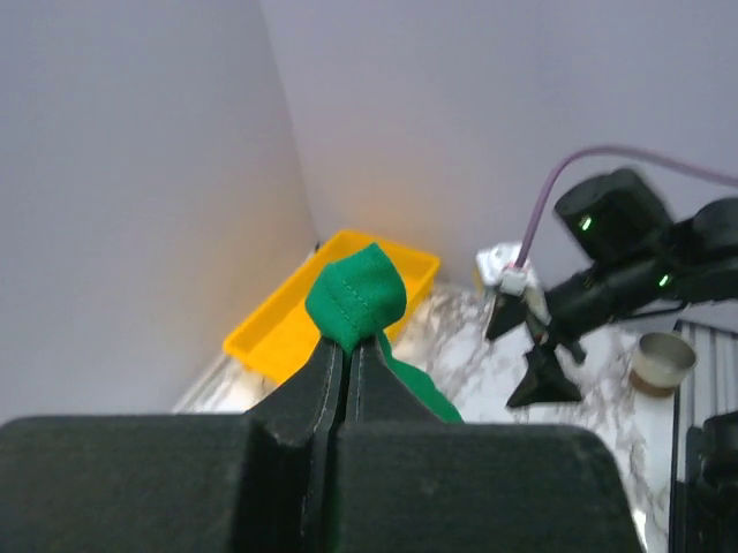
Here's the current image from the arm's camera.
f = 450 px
### Where along the depth axis is the spot at pixel (401,57), counting from the camera?
approximately 70 cm

### depth check: the spot at pixel (642,406) beyond the spot at pixel (52,398)?
yes

### How far apart are the spot at pixel (52,398) and the spot at pixel (688,256) in real space, point to point?
approximately 73 cm

